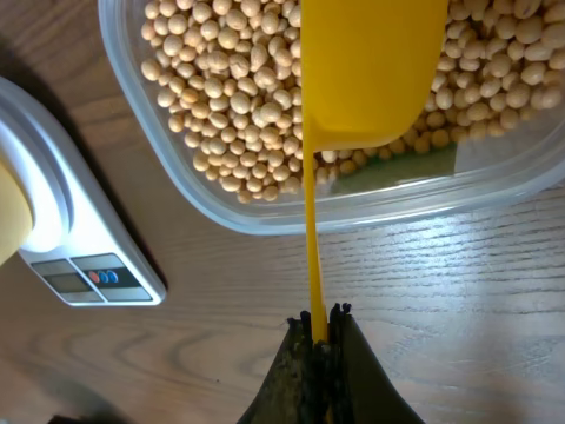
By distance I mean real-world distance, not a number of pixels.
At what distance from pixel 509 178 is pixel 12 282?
56.3 cm

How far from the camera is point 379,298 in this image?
24.4 centimetres

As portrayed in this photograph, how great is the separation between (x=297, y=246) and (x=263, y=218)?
3.98 inches

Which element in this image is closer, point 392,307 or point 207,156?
point 207,156

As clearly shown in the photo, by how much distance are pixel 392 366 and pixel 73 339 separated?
0.415m

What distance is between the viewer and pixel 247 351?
0.341 metres

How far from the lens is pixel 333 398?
62mm

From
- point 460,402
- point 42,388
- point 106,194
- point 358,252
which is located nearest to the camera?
point 358,252

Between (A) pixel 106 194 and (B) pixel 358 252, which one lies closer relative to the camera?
(B) pixel 358 252

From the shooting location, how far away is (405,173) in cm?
13.4

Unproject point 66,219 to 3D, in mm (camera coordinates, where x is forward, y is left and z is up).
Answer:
(305, 165, -6)

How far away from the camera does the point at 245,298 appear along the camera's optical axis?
0.305 meters

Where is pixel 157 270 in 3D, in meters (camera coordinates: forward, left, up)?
(0.341, 0.108, -0.051)

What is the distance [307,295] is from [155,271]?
146mm

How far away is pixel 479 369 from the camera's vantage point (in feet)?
0.772

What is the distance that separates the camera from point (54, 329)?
0.512m

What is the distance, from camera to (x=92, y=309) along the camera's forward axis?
43.3 centimetres

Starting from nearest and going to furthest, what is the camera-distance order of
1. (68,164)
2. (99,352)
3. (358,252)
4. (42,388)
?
(358,252)
(68,164)
(99,352)
(42,388)

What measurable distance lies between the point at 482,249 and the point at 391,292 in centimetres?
6.4

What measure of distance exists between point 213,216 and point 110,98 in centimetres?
15.4

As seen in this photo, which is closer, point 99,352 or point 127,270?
point 127,270

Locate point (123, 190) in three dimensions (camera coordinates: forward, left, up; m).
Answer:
(0.307, 0.123, 0.017)

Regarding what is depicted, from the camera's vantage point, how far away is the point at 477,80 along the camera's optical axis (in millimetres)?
125
